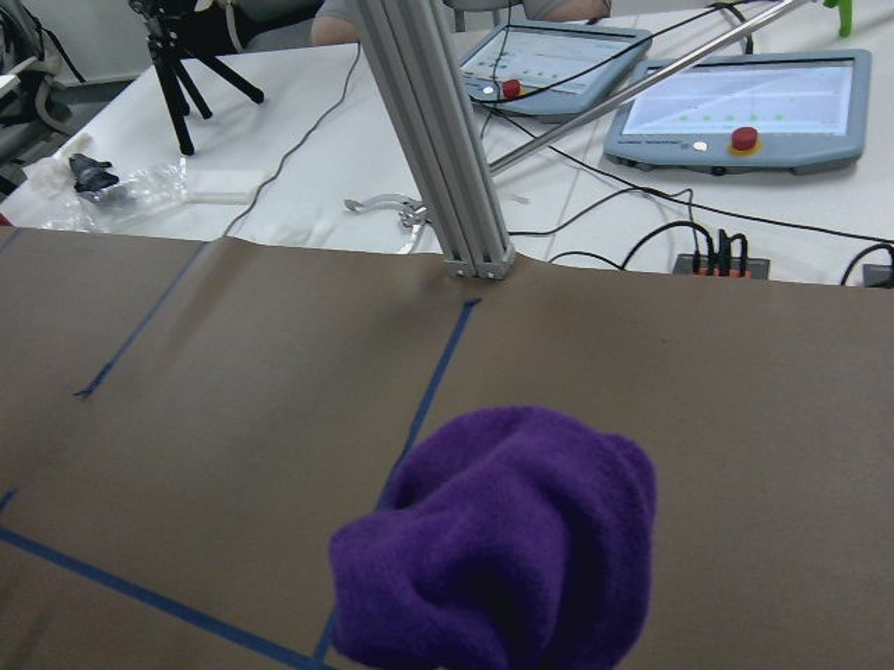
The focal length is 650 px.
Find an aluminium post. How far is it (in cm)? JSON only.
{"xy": [433, 138], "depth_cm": 53.1}
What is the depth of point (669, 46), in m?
1.01
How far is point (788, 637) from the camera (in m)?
0.39
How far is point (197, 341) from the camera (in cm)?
71.9
